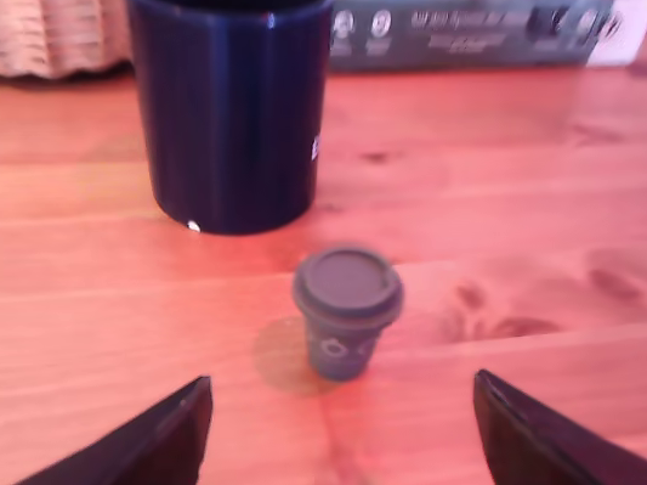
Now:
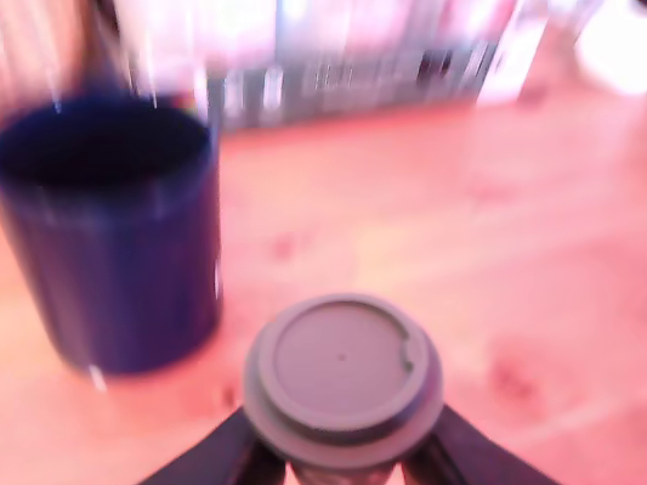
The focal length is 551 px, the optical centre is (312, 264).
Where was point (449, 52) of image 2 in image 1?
[561, 8]
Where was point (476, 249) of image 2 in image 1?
[578, 178]
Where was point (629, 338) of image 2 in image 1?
out of view
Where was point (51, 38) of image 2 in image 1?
out of view
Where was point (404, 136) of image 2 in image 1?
[508, 86]
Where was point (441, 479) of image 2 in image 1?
on the gripper
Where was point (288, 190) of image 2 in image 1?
[386, 115]
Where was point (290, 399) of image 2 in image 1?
moved
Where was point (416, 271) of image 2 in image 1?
[512, 189]
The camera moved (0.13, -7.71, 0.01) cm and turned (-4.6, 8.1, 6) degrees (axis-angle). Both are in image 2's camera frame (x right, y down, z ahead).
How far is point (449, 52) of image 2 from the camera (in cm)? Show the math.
Same point in image 1: (561, 8)
Lens distortion: small
Without the rotation = (561, 8) rotated by (4.6, -8.1, -6) degrees = (451, -54)
Disparity in y = -54 - 52 = -106 px
Pixels from centre = -54 - 264 = -318 px
Depth = (focal length * move down - pixels from centre * move ahead) / disparity = (551 * (-7.71) - (-318) * 0.01) / (-106) = (-4248.21 - (-3.18)) / (-106) = -4245.03 / (-106) = 40.0 cm
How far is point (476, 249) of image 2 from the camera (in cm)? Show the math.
Same point in image 1: (578, 178)
Lens distortion: small
Without the rotation = (578, 178) rotated by (4.6, -8.1, -6) degrees = (479, 115)
Disparity in y = 115 - 249 = -134 px
Pixels from centre = 115 - 264 = -149 px
Depth = (focal length * move down - pixels from centre * move ahead) / disparity = (551 * (-7.71) - (-149) * 0.01) / (-134) = (-4248.21 - (-1.49)) / (-134) = -4246.72 / (-134) = 31.7 cm
